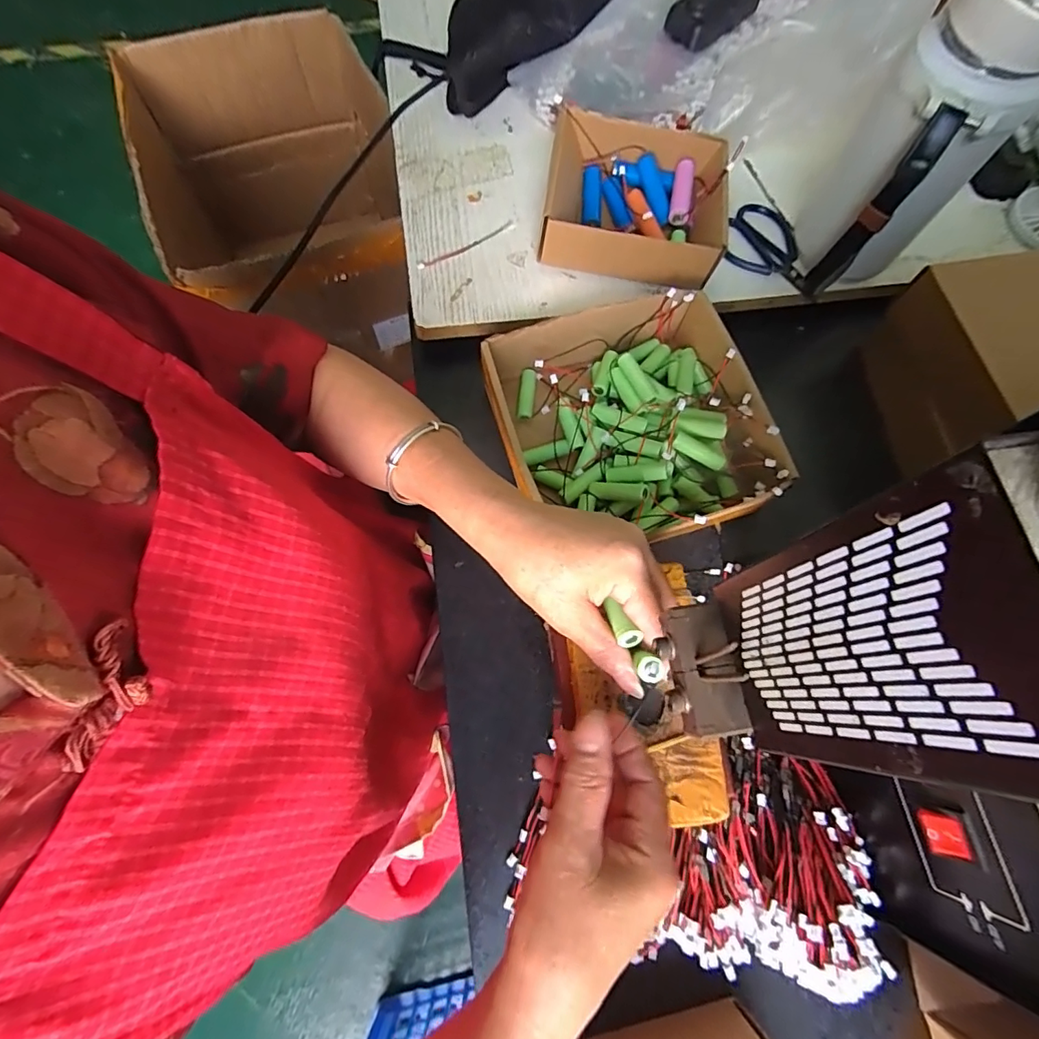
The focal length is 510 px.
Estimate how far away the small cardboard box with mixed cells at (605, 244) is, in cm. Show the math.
Edges: (546, 185), (727, 218)
True size ≈ 17.3 cm
Size in pixels = √((727 - 546)² + (218 - 185)²) = 184 px
Depth = focal length · true size / size in pixels = 510 · 17.3 / 184 = 48.0 cm
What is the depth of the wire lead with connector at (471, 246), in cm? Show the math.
Edges: (419, 269), (515, 223)
True size ≈ 10.3 cm
Size in pixels = √((515 - 419)² + (269 - 223)²) = 106 px
Depth = focal length · true size / size in pixels = 510 · 10.3 / 106 = 49.6 cm
